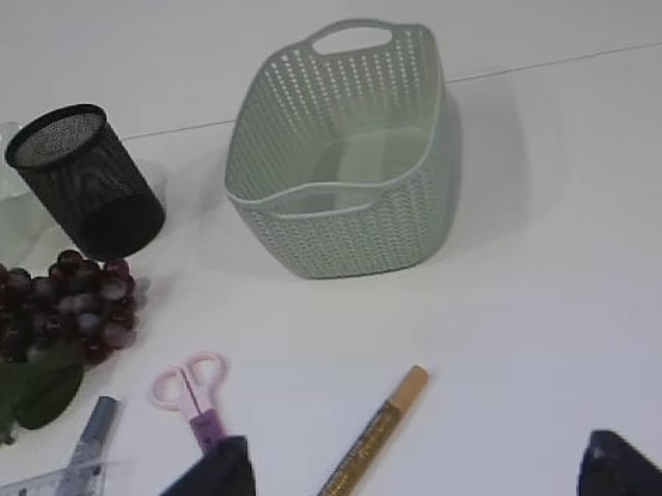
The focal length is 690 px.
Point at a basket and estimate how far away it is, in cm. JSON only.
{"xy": [339, 169], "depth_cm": 59.8}
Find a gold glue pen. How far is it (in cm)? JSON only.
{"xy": [361, 454], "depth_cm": 40.5}
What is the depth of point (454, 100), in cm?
63.4
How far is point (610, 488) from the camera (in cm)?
10.0
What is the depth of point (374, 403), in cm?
43.8
